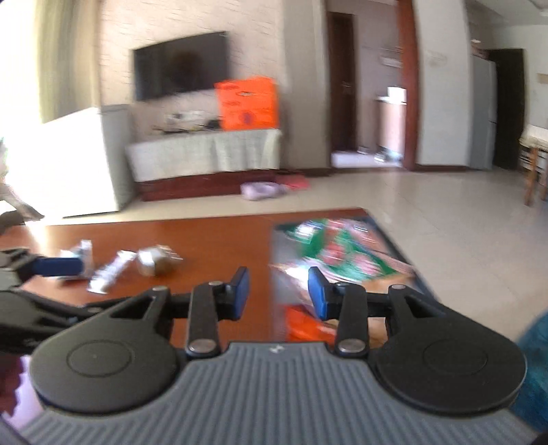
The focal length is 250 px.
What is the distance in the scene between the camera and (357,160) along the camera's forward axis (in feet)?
9.891

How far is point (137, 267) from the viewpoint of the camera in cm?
38.3

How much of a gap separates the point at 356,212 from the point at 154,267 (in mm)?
429

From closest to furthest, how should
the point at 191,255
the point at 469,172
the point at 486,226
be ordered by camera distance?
the point at 191,255
the point at 486,226
the point at 469,172

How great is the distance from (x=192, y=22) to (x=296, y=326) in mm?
2548

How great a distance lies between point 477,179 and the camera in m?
2.261

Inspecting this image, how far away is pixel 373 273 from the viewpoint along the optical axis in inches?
10.18

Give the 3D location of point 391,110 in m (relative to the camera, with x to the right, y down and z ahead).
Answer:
(1.497, -1.356, 2.958)

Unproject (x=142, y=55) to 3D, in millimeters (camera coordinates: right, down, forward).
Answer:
(-1264, -1450, 1765)

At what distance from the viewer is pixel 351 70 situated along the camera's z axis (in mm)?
3112

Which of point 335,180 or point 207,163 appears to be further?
point 335,180

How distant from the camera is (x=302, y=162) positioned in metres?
2.360

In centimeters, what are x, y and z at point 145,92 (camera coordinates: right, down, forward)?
(-123.8, -110.6, 192.4)

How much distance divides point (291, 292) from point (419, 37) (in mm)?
2868

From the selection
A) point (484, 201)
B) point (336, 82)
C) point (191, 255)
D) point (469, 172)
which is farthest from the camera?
point (336, 82)

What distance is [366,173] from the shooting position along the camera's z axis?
248.5 cm

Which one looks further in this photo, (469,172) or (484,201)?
(469,172)

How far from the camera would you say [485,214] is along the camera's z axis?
1.472 m

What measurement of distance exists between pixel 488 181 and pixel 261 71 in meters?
2.747

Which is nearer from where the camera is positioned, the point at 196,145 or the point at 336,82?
the point at 196,145

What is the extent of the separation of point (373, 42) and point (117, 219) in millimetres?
3883

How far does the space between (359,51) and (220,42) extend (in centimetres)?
221.9

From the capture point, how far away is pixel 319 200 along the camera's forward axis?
6.090 ft
